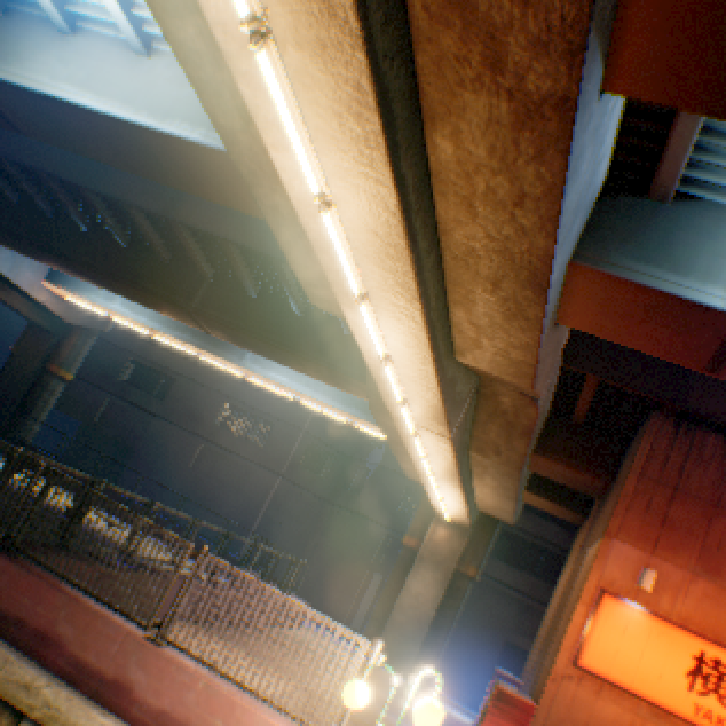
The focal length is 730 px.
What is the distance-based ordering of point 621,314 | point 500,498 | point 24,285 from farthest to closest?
point 24,285
point 500,498
point 621,314

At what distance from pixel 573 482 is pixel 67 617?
15.4 metres

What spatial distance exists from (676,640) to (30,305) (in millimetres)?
29708

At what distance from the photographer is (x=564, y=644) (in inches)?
604

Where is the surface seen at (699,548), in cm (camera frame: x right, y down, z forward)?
(694, 384, 1557)

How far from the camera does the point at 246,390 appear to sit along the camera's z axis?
4545cm

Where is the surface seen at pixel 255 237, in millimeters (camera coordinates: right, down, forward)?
(-3000, -3476, 20094)

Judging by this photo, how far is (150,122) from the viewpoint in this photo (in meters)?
12.0

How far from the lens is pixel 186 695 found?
8.52 meters

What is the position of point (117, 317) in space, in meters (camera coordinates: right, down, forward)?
(-10.70, -1.99, 31.39)

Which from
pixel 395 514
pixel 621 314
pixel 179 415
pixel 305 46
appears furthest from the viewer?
pixel 179 415

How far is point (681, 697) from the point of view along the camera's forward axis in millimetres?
14534

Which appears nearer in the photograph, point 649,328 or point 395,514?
point 649,328

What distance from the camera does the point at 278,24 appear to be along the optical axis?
18.3ft

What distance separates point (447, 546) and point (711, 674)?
49.8 ft

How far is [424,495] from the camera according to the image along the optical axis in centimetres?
3056

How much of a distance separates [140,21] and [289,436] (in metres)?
33.4

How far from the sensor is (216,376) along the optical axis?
46.1m

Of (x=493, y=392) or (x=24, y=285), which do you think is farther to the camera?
(x=24, y=285)

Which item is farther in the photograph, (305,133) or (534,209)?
(534,209)

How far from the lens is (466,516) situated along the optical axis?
2674 centimetres

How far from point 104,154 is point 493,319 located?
334 inches

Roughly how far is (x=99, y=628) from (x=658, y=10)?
28.8 feet
